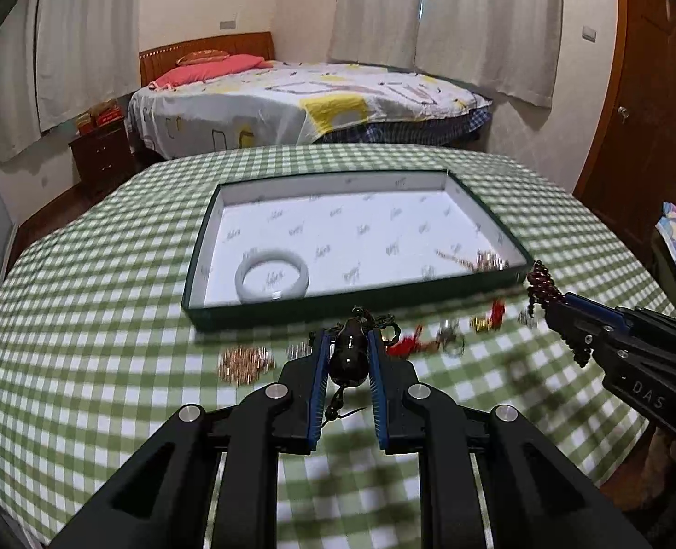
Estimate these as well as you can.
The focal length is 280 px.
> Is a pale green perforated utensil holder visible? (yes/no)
No.
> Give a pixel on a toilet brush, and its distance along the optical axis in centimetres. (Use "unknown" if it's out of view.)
unknown
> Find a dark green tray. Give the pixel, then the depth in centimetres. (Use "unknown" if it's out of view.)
(266, 313), 21.0 cm
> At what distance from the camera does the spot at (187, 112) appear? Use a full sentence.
From the lens, the spot at (187, 112) is about 89.0 cm away.
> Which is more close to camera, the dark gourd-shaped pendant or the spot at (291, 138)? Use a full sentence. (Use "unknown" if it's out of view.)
Measured from the camera, the closer of the dark gourd-shaped pendant and the spot at (291, 138) is the dark gourd-shaped pendant.
